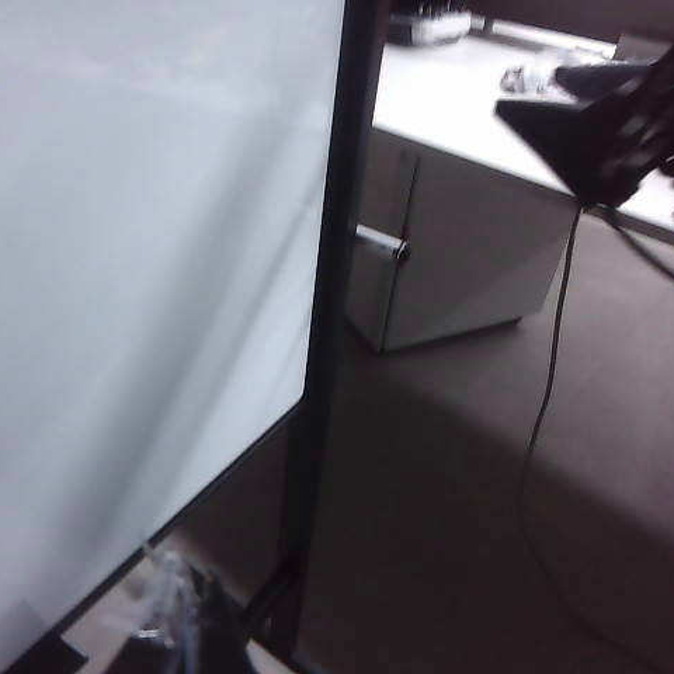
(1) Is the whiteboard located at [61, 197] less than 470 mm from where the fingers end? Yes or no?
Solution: yes
